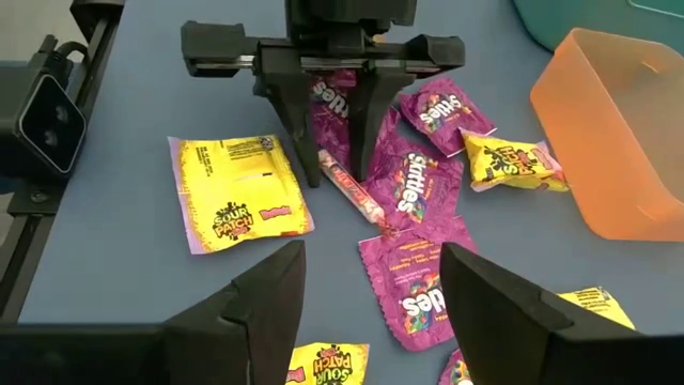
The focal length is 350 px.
Operator: Does nudging the yellow packet located at (243,203) on its left side, as the camera sees it, move it closer or farther, relative to the magenta packet located at (400,257)?
Robot: Closer.
Operator: With only leftward moves allowed in the camera's view, which of the magenta packet located at (400,257) or the yellow packet located at (243,203) should be moved to close the gap between them?
Robot: The magenta packet.
